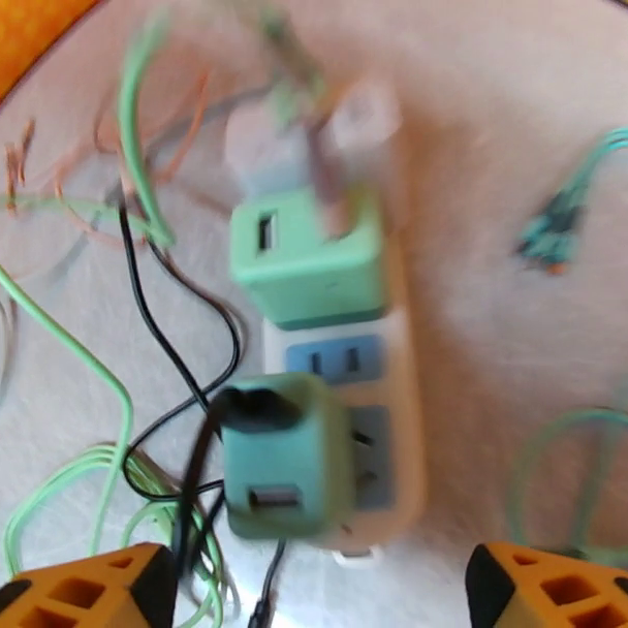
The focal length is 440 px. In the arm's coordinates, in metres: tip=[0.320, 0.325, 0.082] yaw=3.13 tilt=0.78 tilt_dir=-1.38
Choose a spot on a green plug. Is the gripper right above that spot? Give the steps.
Green plug: pixel (287, 469)
Spot straight below the gripper: (355, 527)
Offset right in the image: about -0.008 m
Offset up in the image: about 0.020 m
Image right, in the arm's axes = (cos(yaw), sin(yaw)) = (cos(3.13), sin(3.13)) = (-1.000, 0.012)
Image up, in the arm's axes = (-sin(yaw), cos(yaw)) = (-0.012, -1.000)
Move = offset right * image right + offset up * image up = -0.008 * (-1.000, 0.012) + 0.020 * (-0.012, -1.000) = (0.008, -0.020) m
New position = tip + move = (0.320, 0.325) + (0.008, -0.020) = (0.328, 0.305) m
Length of the move = sqrt(0.008^2 + (-0.020)^2) = 0.022 m
Lined up (within 0.02 m)? 0.022 >= 0.02, so no
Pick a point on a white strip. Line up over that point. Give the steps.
White strip: pixel (399, 414)
Spot straight below the gripper: (355, 527)
Offset right in the image: about 0.015 m
Offset up in the image: about 0.036 m
Image right, in the arm's axes = (cos(yaw), sin(yaw)) = (cos(3.13), sin(3.13)) = (-1.000, 0.012)
Image up, in the arm's axes = (-sin(yaw), cos(yaw)) = (-0.012, -1.000)
Move = offset right * image right + offset up * image up = 0.015 * (-1.000, 0.012) + 0.036 * (-0.012, -1.000) = (-0.015, -0.036) m
New position = tip + move = (0.320, 0.325) + (-0.015, -0.036) = (0.305, 0.289) m
Length of the move = sqrt((-0.015)^2 + (-0.036)^2) = 0.039 m
Already lined up (within 0.02 m)? 0.039 >= 0.02, so no
